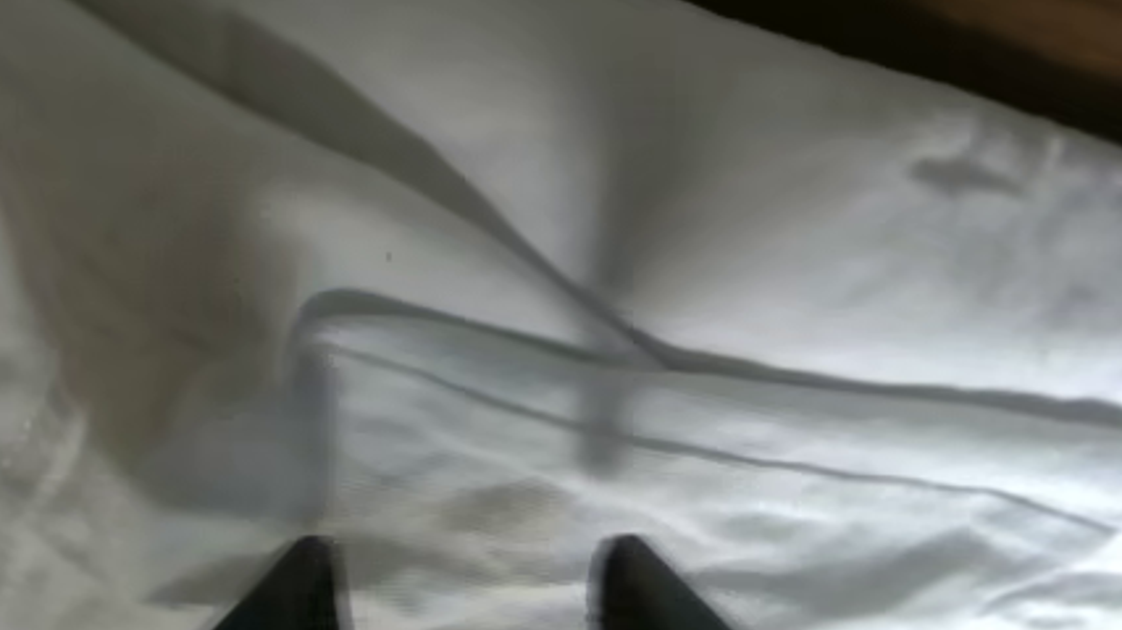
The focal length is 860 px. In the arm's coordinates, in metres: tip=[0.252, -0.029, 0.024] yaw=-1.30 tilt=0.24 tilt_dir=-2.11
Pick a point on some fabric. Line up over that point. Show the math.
Fabric: at (374, 240)
Spot straight below the gripper: (449, 502)
Offset right in the image ≈ -0.007 m
Offset up in the image ≈ 0.036 m
Image right, in the arm's axes = (cos(yaw), sin(yaw)) = (cos(-1.30), sin(-1.30)) = (0.267, -0.964)
Image up, in the arm's axes = (-sin(yaw), cos(yaw)) = (0.964, 0.267)
Move = offset right × image right + offset up × image up = -0.007 × (0.267, -0.964) + 0.036 × (0.964, 0.267) = (0.033, 0.016) m
Goal = tip + move = (0.252, -0.029) + (0.033, 0.016) = (0.285, -0.013) m
Length of the move = √(0.033² + 0.016²) = 0.037 m
Lined up already (within 0.02 m)? 0.037 ≥ 0.02, so no
